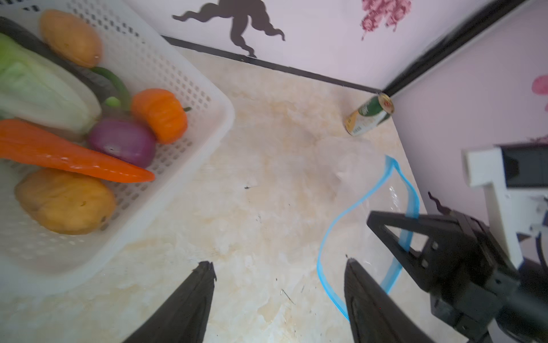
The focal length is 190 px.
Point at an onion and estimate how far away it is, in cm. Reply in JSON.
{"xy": [122, 138], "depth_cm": 24.0}
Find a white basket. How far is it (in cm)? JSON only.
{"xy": [50, 273], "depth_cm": 16.1}
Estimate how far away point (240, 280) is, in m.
0.309
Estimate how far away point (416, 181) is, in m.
0.680
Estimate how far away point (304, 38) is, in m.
0.506
